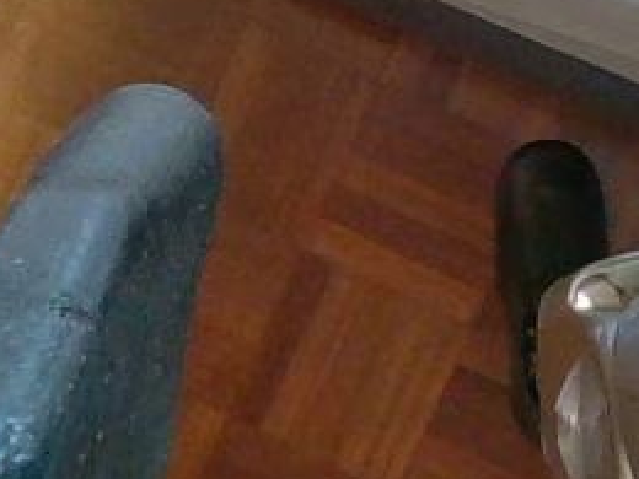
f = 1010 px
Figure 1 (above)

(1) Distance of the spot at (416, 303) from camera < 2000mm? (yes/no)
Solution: Yes
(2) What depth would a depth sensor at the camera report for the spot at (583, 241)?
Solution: 612mm
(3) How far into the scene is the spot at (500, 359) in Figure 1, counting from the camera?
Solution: 682mm
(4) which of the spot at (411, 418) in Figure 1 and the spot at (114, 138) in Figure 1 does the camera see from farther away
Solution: The spot at (411, 418) in Figure 1
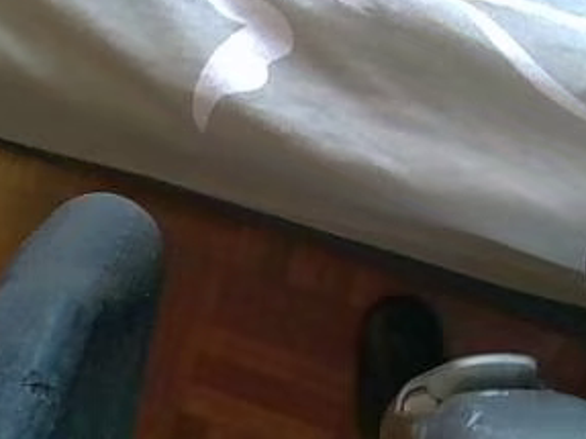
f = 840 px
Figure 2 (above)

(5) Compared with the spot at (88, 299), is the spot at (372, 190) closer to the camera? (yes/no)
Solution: No
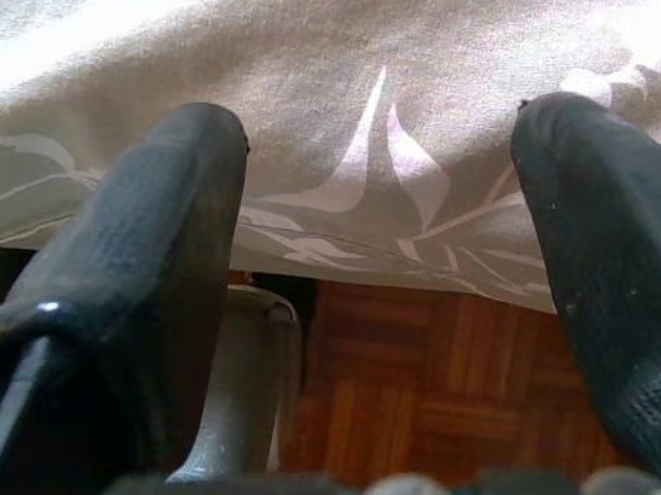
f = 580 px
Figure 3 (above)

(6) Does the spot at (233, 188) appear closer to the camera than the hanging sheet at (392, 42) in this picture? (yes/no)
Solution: Yes
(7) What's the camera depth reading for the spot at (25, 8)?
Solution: 119mm
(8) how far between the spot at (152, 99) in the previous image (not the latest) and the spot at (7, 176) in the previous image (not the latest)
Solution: 461mm
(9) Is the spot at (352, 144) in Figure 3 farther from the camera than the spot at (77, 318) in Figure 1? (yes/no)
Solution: Yes
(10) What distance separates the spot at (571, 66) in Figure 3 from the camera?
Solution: 112mm
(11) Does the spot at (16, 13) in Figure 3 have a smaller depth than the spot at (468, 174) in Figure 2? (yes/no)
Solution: Yes
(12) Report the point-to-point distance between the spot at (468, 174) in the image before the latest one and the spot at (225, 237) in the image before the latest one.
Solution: 436mm
